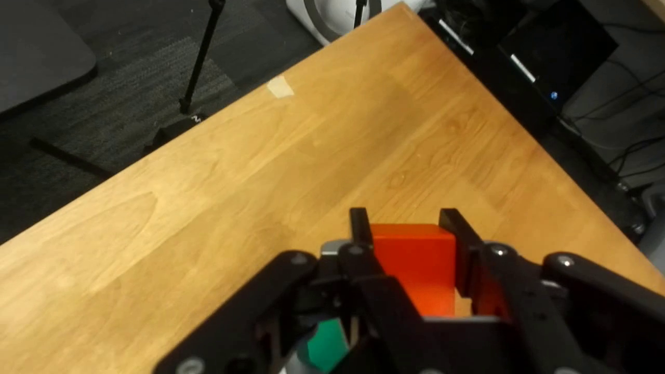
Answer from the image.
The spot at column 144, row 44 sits 121 cm from the camera.
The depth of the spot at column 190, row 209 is 34 cm.
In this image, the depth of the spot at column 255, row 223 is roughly 35 cm.
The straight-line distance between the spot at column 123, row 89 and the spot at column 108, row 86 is 4 cm.
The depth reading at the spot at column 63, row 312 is 28 cm.
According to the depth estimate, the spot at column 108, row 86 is 113 cm from the camera.
